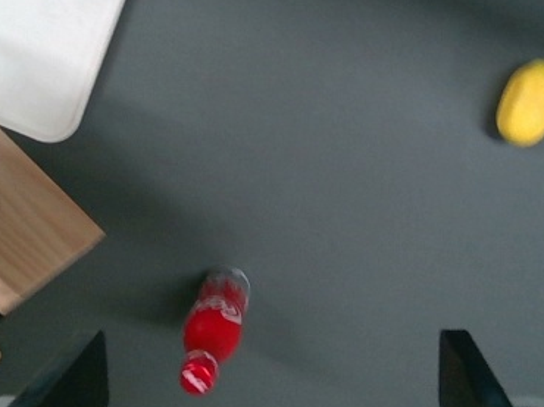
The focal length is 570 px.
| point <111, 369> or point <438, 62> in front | point <438, 62> |
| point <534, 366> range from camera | 66.3 cm |
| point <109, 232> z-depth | 63.8 cm |
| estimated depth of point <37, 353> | 67.6 cm |
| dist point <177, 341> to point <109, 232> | 14.6 cm |
